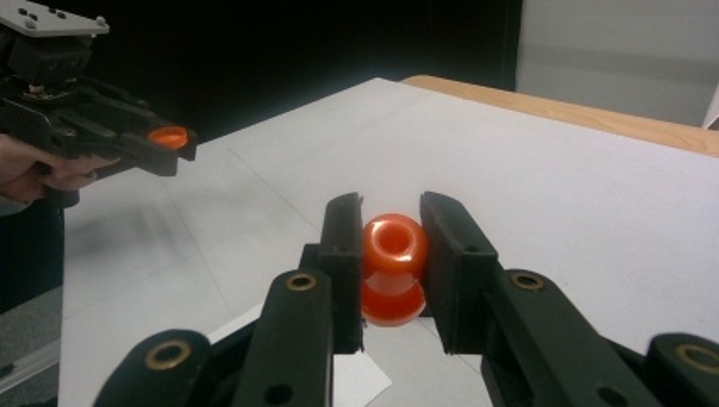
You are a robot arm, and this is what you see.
Distance between the point at (x=485, y=209) and the point at (x=584, y=334) please
Answer in m. 0.259 meters
Is the point at (x=567, y=223) less than 0.13 meters away from where the picture was taken? No
how far away is the point at (x=584, y=334) from the camera in this shot
Answer in m. 0.056 meters
Where along the depth axis is the point at (x=22, y=368), counting from the camera? Answer in m. 1.052 meters
the point at (x=657, y=46) further from lens than the point at (x=402, y=348) Yes
Camera-to-point at (x=565, y=87) range? Answer in m. 1.615 meters
Estimate the true distance between the point at (x=567, y=223) and the point at (x=22, y=368). Answer in m. 1.437 meters
Compute the norm of the vector from the point at (x=565, y=87) to the point at (x=402, y=348). Answer in m. 1.767 meters
